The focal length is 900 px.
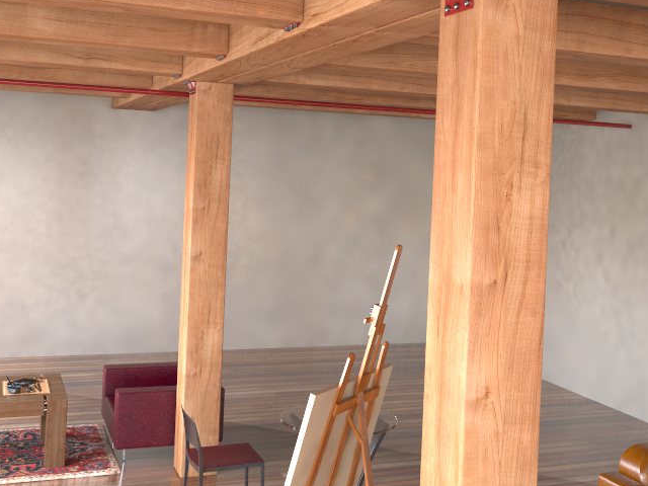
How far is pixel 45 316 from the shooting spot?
1124cm

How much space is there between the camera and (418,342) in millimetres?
13015

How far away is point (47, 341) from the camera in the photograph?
444 inches

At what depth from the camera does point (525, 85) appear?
9.43ft

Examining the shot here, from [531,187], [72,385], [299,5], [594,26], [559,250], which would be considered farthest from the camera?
[559,250]

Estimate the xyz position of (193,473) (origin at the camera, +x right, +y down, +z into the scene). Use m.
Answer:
(-1.01, 1.78, 7.20)

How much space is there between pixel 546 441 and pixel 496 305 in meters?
5.94

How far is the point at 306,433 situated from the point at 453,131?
138cm

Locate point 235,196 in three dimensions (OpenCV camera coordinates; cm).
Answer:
(-117, -61, 1190)

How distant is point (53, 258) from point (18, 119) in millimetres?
1738

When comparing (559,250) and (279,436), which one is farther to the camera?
(559,250)

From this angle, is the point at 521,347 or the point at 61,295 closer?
the point at 521,347

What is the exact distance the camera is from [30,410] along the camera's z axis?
7.17 meters

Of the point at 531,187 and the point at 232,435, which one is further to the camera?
the point at 232,435

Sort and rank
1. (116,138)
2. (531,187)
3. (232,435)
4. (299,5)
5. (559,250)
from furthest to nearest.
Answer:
(116,138)
(559,250)
(232,435)
(299,5)
(531,187)

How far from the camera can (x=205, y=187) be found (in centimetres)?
701

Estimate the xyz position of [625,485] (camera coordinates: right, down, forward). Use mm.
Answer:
(1867, 1497, 5616)

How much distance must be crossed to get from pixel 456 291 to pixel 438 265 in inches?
5.8

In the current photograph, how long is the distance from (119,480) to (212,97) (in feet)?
9.89

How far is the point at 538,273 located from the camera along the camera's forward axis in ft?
9.68

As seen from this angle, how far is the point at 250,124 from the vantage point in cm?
1188

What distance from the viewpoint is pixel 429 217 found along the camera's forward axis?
12.9m

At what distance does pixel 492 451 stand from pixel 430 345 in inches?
15.9
